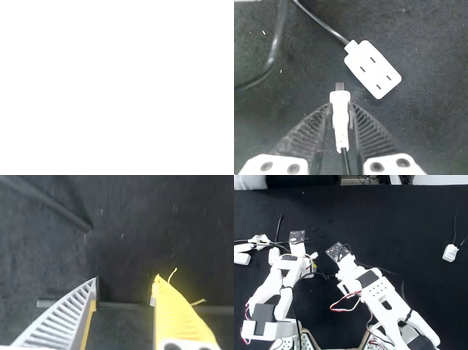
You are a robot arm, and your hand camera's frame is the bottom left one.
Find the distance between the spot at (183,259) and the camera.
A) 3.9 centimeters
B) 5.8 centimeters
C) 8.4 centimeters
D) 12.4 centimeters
D

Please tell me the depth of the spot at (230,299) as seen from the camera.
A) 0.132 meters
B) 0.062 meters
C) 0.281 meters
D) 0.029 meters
A

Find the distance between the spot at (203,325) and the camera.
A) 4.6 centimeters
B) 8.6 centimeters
B

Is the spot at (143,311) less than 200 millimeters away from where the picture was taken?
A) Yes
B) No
A

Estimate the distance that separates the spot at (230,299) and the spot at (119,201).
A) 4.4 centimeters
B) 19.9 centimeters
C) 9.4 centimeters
C

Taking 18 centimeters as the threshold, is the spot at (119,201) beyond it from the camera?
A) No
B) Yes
A

